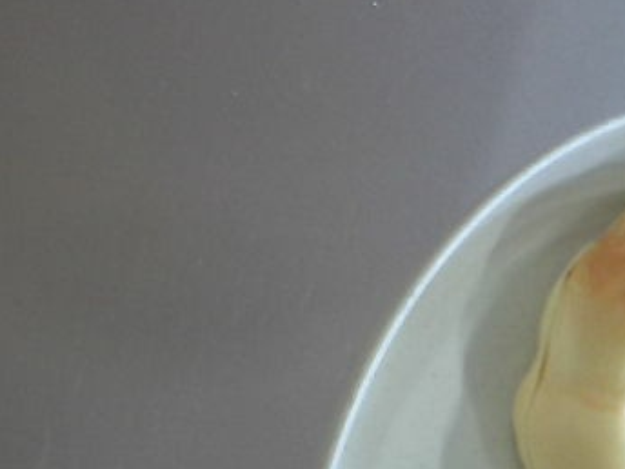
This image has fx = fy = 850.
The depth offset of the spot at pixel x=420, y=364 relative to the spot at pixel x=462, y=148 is -6.1 in.
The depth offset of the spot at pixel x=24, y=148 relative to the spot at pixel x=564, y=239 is 3.1 in.
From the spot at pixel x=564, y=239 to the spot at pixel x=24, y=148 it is 6.4 in.
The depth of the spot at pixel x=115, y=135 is 10.5 in.
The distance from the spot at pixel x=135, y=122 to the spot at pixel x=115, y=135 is 0.3 in.
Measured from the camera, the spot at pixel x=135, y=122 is 10.6 in away.
